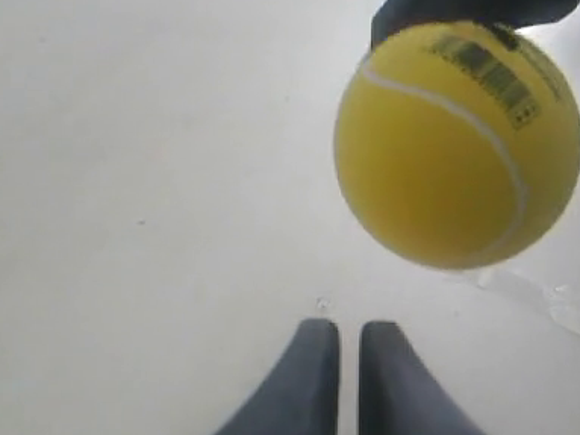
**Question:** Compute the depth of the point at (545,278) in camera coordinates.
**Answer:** About 407 mm

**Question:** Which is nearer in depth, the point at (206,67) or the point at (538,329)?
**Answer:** The point at (538,329)

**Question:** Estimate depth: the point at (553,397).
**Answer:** About 343 mm

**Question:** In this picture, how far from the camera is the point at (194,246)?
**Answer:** About 432 mm

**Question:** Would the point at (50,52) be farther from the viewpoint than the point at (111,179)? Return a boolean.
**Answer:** True

